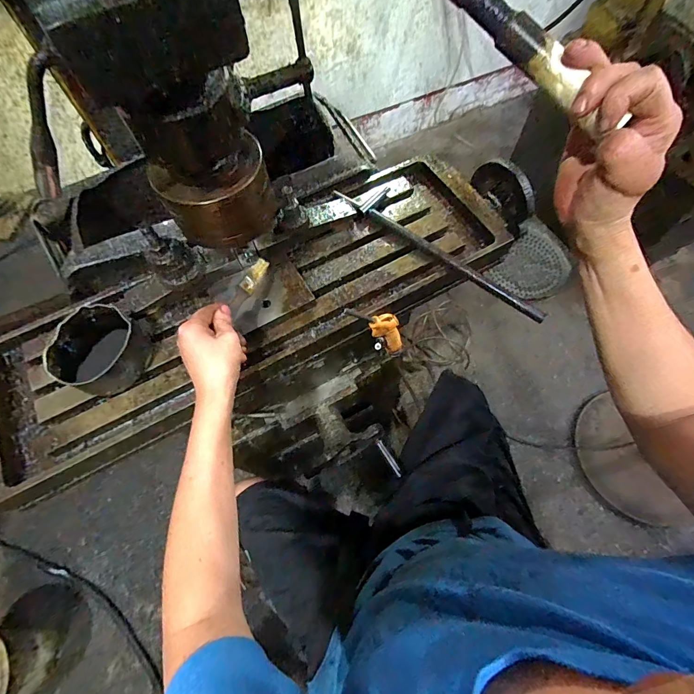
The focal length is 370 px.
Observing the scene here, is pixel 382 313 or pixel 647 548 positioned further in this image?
pixel 647 548

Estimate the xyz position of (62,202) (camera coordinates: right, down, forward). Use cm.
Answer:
(-49.5, -25.1, 65.6)

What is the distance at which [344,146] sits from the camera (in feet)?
2.32

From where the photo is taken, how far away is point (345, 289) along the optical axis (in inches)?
21.94

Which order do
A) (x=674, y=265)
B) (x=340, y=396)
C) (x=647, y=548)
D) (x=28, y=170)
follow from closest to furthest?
(x=340, y=396), (x=647, y=548), (x=28, y=170), (x=674, y=265)

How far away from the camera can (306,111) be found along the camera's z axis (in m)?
0.73

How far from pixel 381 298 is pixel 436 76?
1.74 metres

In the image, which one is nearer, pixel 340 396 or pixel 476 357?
pixel 340 396

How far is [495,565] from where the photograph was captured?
1.104 feet

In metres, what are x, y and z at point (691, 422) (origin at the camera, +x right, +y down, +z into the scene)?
(0.295, 0.065, 0.310)

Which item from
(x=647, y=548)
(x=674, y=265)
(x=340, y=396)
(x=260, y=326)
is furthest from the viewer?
(x=674, y=265)

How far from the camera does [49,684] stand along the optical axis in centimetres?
106.3

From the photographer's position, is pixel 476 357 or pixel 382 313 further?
pixel 476 357

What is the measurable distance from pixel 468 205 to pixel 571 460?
1098 mm

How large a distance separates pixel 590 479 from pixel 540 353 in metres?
0.47

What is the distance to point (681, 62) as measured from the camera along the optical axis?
3.058ft

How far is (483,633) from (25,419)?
0.61 metres

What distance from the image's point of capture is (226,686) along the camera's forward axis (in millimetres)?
237

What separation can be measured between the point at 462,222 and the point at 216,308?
0.45m

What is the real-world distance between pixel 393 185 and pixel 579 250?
15.96 inches

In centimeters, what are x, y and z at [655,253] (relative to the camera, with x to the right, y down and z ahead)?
(149.4, -44.8, 176.7)

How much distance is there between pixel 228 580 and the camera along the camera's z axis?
33.0cm

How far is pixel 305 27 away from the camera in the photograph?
140.3 centimetres
